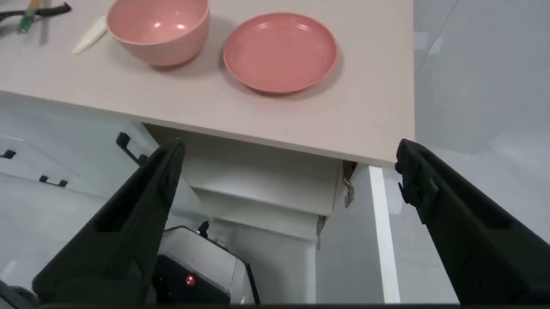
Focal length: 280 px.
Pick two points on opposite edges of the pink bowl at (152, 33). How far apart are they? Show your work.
Actual size ~ 12.8 cm
Edge pixels: (110, 33), (207, 33)
Apparent size = 207 - 110 = 97 px
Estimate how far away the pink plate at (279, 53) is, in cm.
39.9
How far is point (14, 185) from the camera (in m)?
1.140
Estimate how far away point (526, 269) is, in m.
0.061
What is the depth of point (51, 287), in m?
0.059
